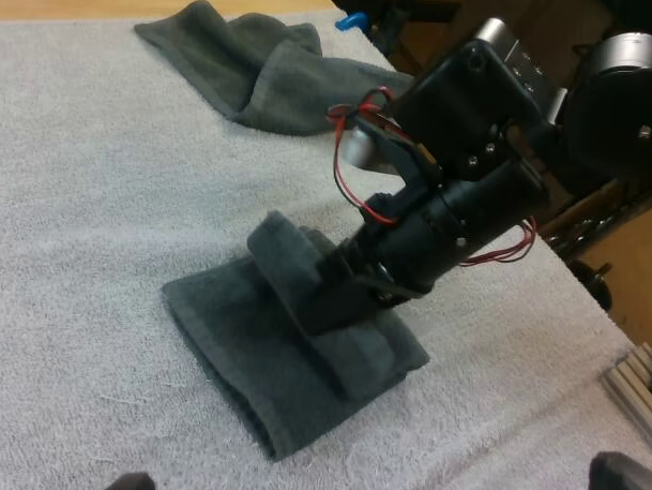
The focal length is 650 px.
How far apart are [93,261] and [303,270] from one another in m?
0.146

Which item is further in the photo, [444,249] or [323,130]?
[323,130]

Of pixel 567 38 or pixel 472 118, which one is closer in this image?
pixel 472 118

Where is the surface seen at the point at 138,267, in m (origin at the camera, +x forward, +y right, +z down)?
(0.460, -0.131, 0.016)

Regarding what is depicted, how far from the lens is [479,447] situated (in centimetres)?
47.6

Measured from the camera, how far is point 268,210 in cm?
54.4

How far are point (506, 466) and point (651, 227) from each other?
5.712ft

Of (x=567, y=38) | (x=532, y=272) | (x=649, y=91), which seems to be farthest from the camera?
(x=567, y=38)

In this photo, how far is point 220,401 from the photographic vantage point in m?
0.418

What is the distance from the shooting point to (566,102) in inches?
13.03

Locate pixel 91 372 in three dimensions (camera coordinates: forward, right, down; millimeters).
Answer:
(399, -142, 77)

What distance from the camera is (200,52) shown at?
627 millimetres

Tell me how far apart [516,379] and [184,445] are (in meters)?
0.281

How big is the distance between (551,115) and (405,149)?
7.7 cm

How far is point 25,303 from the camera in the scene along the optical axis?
0.412m

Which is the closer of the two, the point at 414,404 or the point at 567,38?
the point at 414,404

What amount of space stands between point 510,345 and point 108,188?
35.0 cm

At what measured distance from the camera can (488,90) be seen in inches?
13.00

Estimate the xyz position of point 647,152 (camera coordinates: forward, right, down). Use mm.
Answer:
(320, 157, -45)

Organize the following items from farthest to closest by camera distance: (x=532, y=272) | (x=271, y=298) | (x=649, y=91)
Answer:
1. (x=532, y=272)
2. (x=271, y=298)
3. (x=649, y=91)

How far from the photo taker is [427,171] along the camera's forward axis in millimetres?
357

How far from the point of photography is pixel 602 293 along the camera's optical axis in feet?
4.867

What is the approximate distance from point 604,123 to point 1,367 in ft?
1.159
